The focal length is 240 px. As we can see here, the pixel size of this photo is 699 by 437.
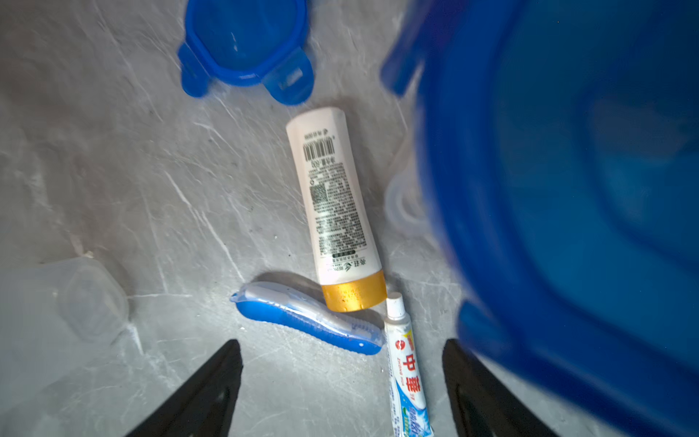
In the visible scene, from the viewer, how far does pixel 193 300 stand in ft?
0.619

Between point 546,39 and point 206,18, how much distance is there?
227mm

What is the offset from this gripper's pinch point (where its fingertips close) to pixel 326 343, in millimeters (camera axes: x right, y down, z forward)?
(-12, 39, 86)

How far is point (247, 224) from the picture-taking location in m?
0.182

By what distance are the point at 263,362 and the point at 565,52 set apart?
28.7cm

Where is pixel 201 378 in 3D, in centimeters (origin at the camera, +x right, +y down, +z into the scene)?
(-4.2, 4.7, 7.4)

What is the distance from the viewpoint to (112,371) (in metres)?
0.198

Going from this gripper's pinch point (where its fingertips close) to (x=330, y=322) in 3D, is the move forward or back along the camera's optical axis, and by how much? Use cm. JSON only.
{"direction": "forward", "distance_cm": 7.0}

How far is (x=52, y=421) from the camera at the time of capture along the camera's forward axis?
0.673ft

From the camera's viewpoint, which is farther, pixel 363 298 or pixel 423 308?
pixel 423 308

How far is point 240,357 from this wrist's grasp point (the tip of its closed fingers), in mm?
40

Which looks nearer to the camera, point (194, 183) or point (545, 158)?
point (545, 158)

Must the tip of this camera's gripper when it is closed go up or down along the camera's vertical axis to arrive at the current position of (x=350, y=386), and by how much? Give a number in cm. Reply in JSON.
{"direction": "down", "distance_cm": 6.8}

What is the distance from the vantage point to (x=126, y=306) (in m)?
0.194

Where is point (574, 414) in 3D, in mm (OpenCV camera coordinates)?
(158, 128, 166)

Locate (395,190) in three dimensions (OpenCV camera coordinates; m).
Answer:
(0.037, -0.015, 0.171)

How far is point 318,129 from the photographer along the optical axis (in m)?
0.146

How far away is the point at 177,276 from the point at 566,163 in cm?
28.5

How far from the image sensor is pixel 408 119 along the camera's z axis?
0.168 meters

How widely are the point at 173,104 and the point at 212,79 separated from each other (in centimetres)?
3.8

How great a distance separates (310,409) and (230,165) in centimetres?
18.0

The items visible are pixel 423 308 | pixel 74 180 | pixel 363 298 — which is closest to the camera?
pixel 363 298

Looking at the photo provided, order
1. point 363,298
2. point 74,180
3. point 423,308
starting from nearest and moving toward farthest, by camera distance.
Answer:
point 363,298 → point 423,308 → point 74,180

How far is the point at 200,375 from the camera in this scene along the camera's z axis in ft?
0.246

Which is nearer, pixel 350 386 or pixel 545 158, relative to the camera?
pixel 545 158

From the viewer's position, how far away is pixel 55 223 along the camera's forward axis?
197 millimetres

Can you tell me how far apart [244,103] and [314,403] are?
0.213m
